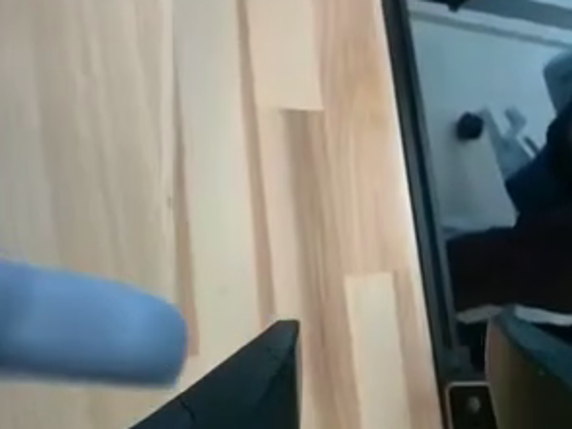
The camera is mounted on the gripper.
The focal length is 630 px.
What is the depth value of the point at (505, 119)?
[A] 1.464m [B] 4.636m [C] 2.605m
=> [A] 1.464m
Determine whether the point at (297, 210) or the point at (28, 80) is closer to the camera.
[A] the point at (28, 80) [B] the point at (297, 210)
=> [A] the point at (28, 80)
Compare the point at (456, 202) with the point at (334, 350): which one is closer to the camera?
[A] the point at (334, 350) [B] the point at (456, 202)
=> [A] the point at (334, 350)
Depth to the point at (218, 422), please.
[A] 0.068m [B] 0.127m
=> [A] 0.068m
